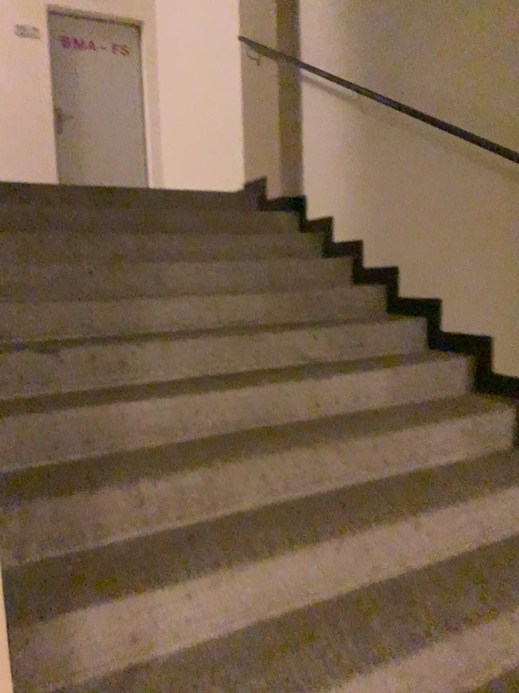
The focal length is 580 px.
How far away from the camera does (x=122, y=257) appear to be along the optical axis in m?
2.90

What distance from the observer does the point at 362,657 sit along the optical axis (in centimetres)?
139

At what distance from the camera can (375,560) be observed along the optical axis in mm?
1642

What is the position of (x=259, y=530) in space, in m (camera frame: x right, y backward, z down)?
(0.00, -1.64, 0.54)

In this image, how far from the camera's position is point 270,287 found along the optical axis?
297cm

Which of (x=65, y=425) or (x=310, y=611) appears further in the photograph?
(x=65, y=425)

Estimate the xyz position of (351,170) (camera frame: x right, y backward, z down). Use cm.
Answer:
(54, -334, -97)

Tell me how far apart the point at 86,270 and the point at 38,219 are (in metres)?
0.53

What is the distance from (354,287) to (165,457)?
5.26 ft

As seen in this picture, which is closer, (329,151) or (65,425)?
(65,425)

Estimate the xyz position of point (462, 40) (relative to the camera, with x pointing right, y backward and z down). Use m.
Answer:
(0.89, -2.52, -1.30)

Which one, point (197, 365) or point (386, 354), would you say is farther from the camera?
point (386, 354)

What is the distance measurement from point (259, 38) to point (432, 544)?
132 inches

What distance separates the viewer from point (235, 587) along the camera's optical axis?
147cm

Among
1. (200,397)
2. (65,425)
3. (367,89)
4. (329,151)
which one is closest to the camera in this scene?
(65,425)

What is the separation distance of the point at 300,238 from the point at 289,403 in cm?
173

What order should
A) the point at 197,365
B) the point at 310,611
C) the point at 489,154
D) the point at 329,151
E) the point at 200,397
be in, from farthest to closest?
the point at 329,151 → the point at 489,154 → the point at 197,365 → the point at 200,397 → the point at 310,611

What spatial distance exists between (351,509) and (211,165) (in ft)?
12.0

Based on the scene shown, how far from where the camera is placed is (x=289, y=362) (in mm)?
2414

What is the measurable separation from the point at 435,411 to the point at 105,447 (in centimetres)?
129

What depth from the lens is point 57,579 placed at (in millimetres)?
1426

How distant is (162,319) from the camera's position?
8.32ft

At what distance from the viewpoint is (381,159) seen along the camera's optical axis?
122 inches
